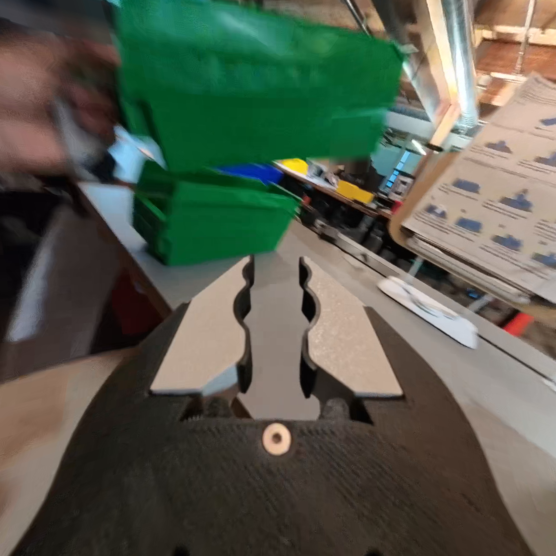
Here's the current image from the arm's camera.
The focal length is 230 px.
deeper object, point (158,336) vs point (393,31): Point (393,31).
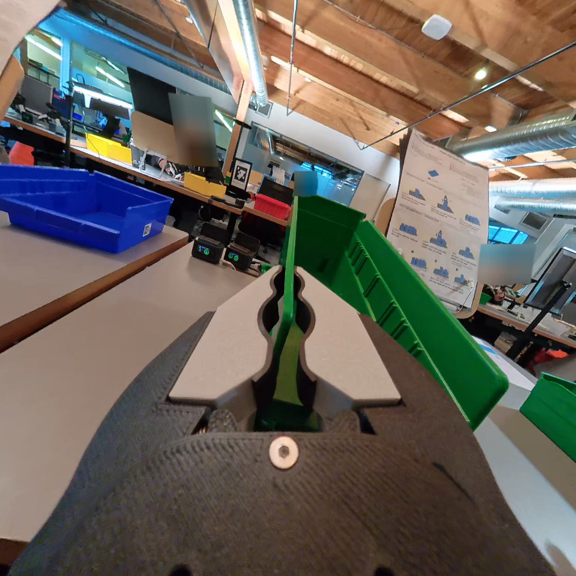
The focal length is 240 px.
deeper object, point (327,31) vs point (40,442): Point (327,31).
